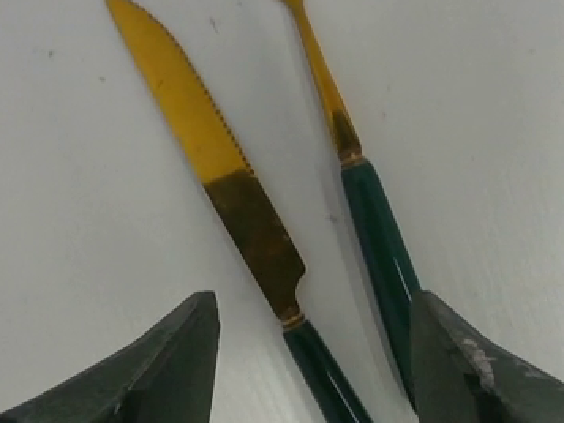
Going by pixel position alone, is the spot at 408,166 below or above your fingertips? above
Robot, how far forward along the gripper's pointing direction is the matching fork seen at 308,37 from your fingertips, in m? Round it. 0.08 m
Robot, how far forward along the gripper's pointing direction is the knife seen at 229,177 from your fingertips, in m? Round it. 0.05 m
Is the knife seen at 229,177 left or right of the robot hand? left
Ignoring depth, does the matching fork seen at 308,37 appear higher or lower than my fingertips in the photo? higher
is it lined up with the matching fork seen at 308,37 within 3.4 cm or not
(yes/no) yes
